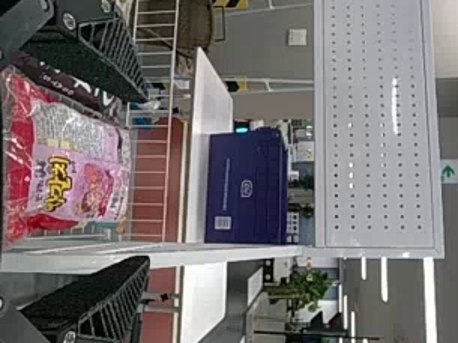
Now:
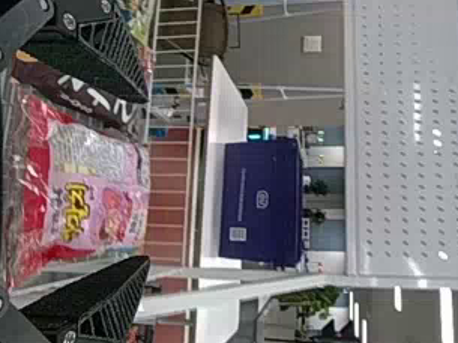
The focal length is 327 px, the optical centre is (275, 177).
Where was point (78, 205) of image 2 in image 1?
[61, 177]
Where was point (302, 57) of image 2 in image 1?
[287, 50]
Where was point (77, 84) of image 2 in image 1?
hidden
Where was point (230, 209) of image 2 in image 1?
[215, 198]
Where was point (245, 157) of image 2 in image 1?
[230, 147]
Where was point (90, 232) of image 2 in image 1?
[73, 203]
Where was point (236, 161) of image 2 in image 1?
[221, 151]
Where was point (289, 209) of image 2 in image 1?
[272, 198]
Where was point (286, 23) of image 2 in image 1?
[271, 16]
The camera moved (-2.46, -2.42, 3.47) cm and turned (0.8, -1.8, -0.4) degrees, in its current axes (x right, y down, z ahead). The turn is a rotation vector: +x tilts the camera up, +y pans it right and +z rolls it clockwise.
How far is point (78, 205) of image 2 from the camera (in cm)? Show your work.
Same point in image 1: (61, 177)
Lens distortion: small
Corrected for the turn = (61, 177) rotated by (-0.8, 1.8, 0.4) degrees = (75, 180)
Shift in y = 180 - 205 = -25 px
Pixels from centre = 180 - 177 = 3 px
Depth = (focal length · move down - pixels from centre · move ahead) / shift = (327 · (-2.42) - 3 · 3.47) / (-25) = (-791.34 - 10.41) / (-25) = -801.75 / (-25) = 32.1 cm
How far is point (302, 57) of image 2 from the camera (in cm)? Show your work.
Same point in image 1: (287, 50)
Lens distortion: small
Corrected for the turn = (287, 50) rotated by (-0.8, 1.8, 0.4) degrees = (298, 55)
Shift in x = 298 - 302 = -4 px, too small to triangulate
Depth ≈ 236.2 cm
